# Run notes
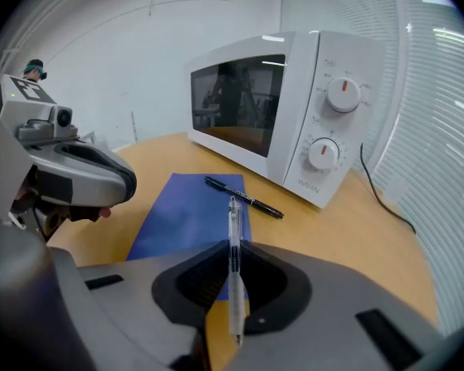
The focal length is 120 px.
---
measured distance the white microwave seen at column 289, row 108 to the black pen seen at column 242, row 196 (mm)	146
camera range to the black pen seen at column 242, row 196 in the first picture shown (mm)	192
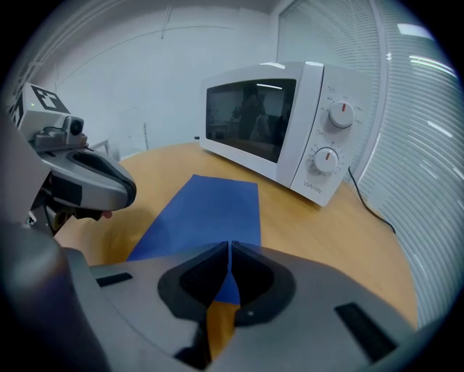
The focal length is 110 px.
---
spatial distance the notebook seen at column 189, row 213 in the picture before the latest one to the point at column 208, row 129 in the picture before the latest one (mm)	223
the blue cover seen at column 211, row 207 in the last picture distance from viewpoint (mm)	172
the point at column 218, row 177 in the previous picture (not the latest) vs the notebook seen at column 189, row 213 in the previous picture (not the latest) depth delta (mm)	75
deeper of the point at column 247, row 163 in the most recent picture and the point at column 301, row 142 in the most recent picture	point at column 247, row 163 in the most recent picture
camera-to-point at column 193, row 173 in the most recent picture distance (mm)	261
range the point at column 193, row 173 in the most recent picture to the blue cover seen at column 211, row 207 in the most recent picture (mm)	127
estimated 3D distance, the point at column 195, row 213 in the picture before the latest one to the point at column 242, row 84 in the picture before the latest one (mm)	228
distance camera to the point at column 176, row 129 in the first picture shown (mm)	1309
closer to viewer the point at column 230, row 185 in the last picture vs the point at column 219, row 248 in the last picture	point at column 219, row 248 in the last picture
